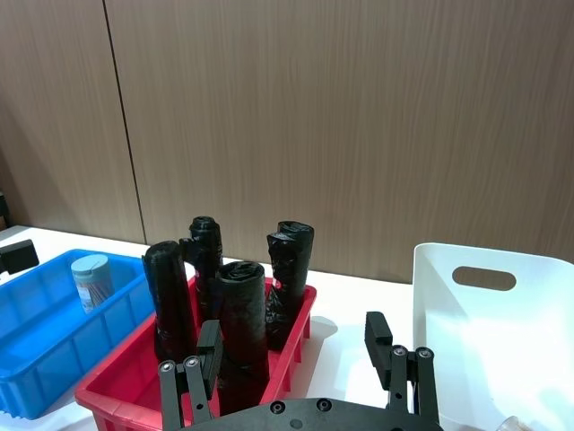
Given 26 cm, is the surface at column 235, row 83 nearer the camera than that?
No
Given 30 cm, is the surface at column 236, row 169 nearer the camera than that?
No
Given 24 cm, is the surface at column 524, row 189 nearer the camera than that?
No
